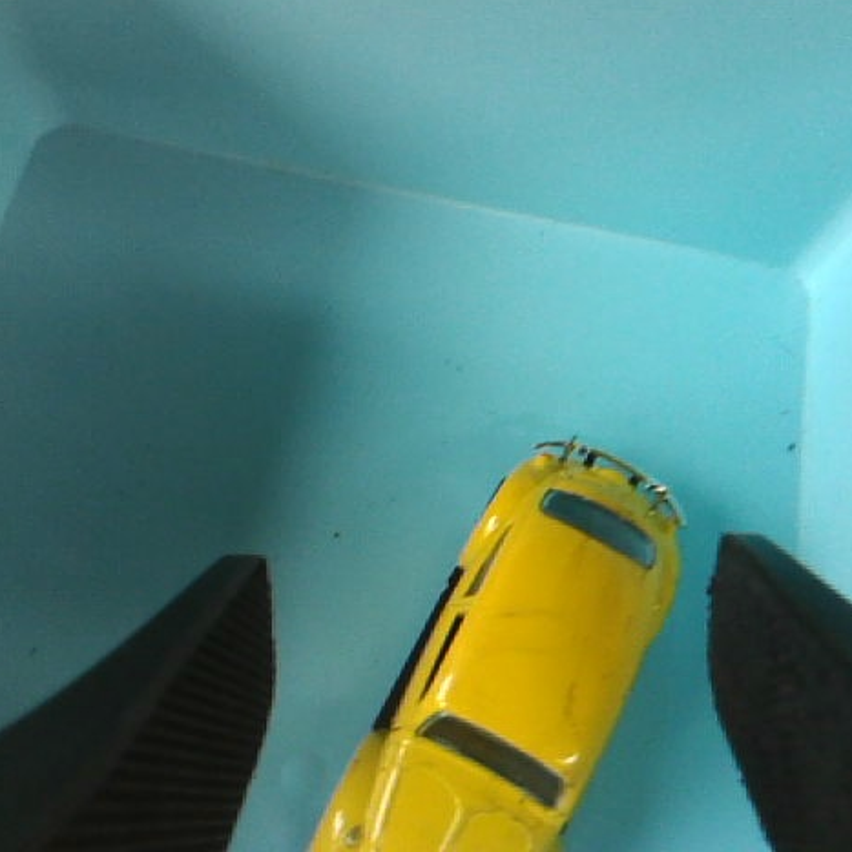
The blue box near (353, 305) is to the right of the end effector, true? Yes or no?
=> No
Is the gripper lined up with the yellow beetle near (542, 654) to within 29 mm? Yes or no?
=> No
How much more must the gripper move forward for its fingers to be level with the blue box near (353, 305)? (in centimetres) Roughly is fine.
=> In the gripper's forward direction, the gap from the tips to the blue box near (353, 305) measures 13 cm.
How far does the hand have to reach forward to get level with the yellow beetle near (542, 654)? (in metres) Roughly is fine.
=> The remaining forward travel before the fingers are even with the yellow beetle near (542, 654) is 0.06 m.
